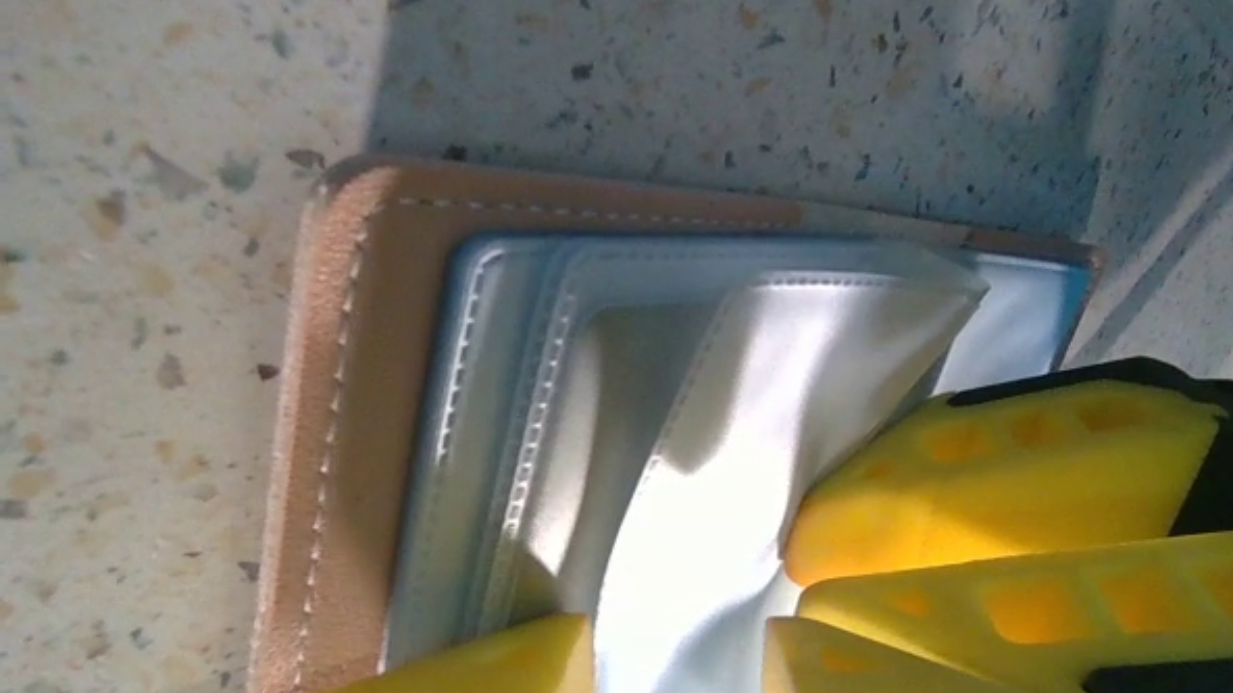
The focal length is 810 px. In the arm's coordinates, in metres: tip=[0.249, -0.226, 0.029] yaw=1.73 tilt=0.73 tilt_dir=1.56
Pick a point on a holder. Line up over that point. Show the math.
Holder: at (334, 488)
Where the gripper would land: (620, 602)
Gap right in the image ≈ -0.026 m
Gap up in the image ≈ 0.032 m
Image right, in the arm's axes = (cos(yaw), sin(yaw)) = (cos(1.73), sin(1.73)) = (-0.159, 0.987)
Image up, in the arm's axes = (-sin(yaw), cos(yaw)) = (-0.987, -0.159)
Move = gap right × image right + gap up × image up = -0.026 × (-0.159, 0.987) + 0.032 × (-0.987, -0.159) = (-0.027, -0.031) m
New position = tip + move = (0.249, -0.226) + (-0.027, -0.031) = (0.222, -0.257) m
Length of the move = √((-0.027)² + (-0.031)²) = 0.041 m
Lined up already (within 0.02 m)? 0.041 ≥ 0.02, so no
